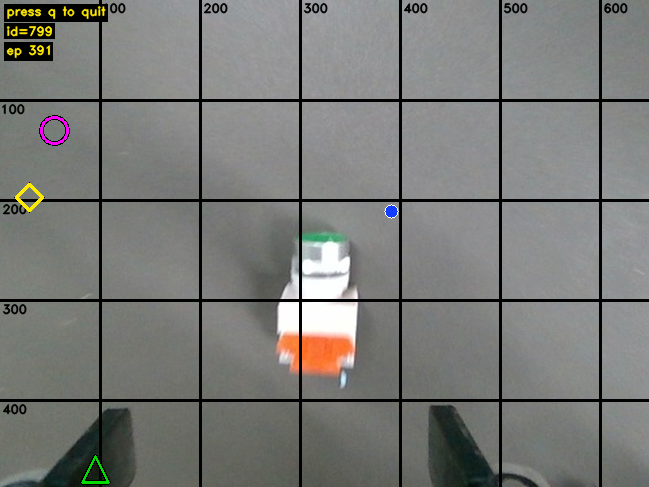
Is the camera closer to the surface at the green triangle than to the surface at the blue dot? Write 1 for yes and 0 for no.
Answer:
1
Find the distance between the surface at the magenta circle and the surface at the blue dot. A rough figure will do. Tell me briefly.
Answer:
0.17 m or so.
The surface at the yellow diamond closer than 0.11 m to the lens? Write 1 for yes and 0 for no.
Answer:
0
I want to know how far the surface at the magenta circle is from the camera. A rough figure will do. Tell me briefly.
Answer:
Depth: 0.25 m.
